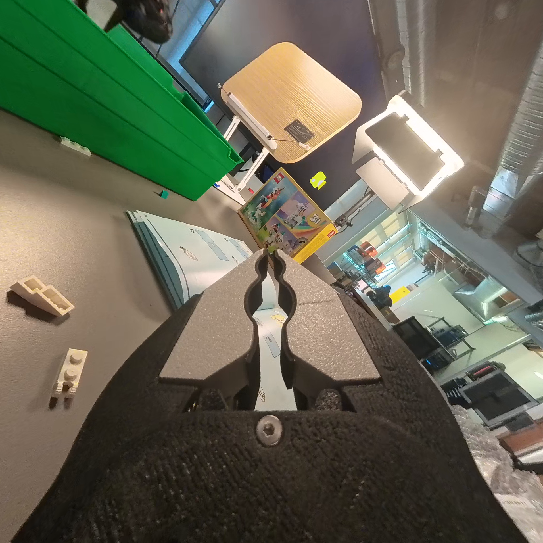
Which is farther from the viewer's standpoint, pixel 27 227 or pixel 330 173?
pixel 330 173

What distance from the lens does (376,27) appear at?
1353 mm

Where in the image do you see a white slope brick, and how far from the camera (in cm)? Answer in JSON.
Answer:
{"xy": [41, 298], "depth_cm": 11.3}

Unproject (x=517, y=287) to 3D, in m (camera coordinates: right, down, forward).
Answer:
(3.976, 0.256, 3.699)

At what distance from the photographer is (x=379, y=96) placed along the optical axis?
1.70 meters

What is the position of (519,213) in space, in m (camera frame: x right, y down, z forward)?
(3.746, -0.882, 3.467)

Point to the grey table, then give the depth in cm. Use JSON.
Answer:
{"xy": [87, 235], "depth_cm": 16.9}

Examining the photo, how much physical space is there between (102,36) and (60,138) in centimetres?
9.7

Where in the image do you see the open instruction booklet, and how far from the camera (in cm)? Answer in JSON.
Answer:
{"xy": [187, 253], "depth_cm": 21.7}

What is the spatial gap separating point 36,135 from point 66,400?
23.2 cm

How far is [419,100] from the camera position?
9.458 ft

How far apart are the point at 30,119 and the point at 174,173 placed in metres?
0.14

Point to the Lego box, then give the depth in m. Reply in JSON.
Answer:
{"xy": [289, 217], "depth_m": 0.459}

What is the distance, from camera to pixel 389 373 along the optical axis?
66 mm

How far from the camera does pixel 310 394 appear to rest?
0.235ft

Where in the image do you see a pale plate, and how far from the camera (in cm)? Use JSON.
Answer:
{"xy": [75, 145], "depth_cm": 22.4}

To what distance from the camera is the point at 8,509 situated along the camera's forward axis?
0.07 meters

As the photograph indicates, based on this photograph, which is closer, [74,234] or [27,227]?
[27,227]

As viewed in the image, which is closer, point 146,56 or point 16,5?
point 16,5

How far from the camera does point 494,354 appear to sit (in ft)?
14.96

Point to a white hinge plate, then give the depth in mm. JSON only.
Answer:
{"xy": [68, 372], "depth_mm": 103}

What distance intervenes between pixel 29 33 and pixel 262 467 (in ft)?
0.95

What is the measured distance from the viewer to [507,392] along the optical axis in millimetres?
1457
